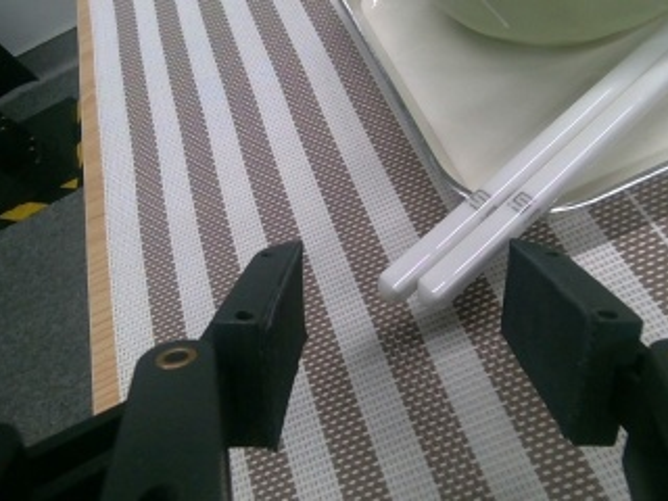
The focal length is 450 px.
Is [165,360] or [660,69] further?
[660,69]

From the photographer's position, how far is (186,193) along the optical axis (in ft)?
0.569

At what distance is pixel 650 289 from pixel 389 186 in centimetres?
7.8

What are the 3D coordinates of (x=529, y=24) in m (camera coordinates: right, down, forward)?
(0.055, -0.064, 0.123)

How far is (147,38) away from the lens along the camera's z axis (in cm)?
22.7

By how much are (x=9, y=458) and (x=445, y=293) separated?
0.243ft

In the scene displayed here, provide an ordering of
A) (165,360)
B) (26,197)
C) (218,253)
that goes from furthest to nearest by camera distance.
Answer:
(26,197) → (218,253) → (165,360)

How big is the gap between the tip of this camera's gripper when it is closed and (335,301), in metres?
0.028

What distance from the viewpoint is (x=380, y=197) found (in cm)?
14.6

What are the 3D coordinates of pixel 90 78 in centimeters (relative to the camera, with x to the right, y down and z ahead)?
(-11.8, -8.4, 22.7)

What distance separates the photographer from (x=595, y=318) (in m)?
0.065

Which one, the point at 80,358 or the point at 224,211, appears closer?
the point at 224,211

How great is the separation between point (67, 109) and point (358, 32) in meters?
1.360

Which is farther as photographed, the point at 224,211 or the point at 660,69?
the point at 224,211

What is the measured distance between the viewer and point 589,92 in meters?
0.122

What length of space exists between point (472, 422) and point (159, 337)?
0.326 feet

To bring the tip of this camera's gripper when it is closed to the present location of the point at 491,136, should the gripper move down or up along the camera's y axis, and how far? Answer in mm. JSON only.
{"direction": "up", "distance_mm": 43}

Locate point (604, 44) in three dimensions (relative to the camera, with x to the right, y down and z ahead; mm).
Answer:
(87, -66, 140)

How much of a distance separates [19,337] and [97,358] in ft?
3.353

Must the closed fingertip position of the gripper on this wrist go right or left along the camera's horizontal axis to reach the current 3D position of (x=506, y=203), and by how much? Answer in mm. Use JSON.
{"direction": "right", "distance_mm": 28}

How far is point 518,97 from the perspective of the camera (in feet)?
0.466

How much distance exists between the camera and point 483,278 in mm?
124

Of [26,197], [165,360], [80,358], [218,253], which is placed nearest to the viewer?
[165,360]

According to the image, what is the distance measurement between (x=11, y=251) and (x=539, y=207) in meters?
1.285

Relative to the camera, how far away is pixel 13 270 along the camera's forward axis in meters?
1.077

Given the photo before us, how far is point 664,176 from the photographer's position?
12.0cm

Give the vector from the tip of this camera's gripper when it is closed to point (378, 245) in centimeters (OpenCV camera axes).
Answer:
(-0.2, -0.9, 2.6)
